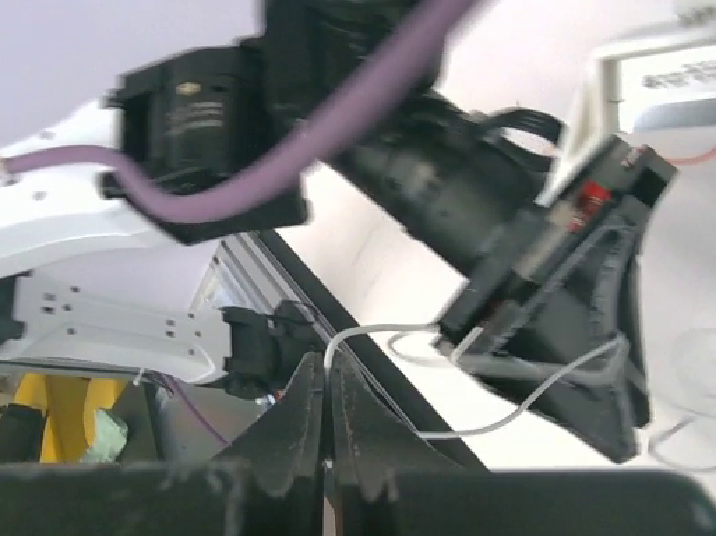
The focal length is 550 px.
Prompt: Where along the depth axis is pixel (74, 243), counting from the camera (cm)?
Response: Around 26.3 cm.

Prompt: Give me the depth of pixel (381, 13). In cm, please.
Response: Close to 17.3 cm.

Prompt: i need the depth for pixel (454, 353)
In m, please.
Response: Estimated at 0.233 m.

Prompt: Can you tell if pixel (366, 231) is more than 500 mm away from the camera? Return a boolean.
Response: true

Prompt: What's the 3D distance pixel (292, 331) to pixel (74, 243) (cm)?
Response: Approximately 37.3 cm.

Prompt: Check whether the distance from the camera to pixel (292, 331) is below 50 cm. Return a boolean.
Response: false

